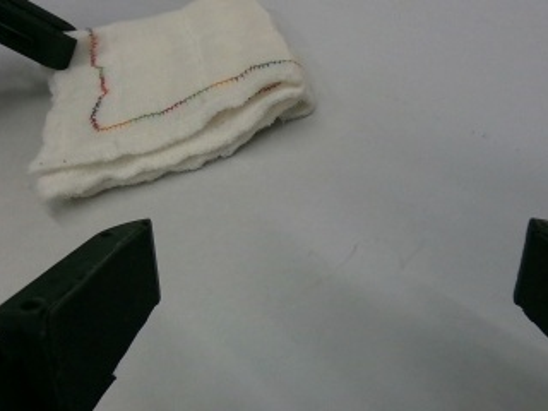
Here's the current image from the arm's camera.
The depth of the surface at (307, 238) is 0.149m.
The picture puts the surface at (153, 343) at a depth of 0.137m.
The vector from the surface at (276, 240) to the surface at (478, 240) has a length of 0.077m.
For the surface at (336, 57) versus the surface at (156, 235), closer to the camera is the surface at (156, 235).
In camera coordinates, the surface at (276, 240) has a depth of 0.151m.
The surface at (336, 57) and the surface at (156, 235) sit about 0.143m from each other.
